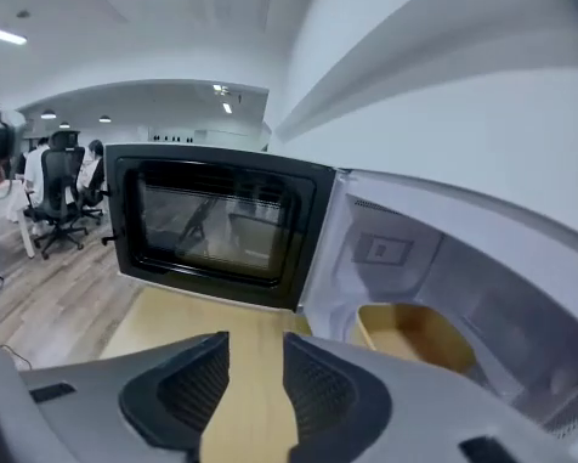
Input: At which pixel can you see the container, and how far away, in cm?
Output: x=417, y=336, 24 centimetres
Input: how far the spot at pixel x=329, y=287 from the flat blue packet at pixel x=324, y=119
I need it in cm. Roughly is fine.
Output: Not in this picture.
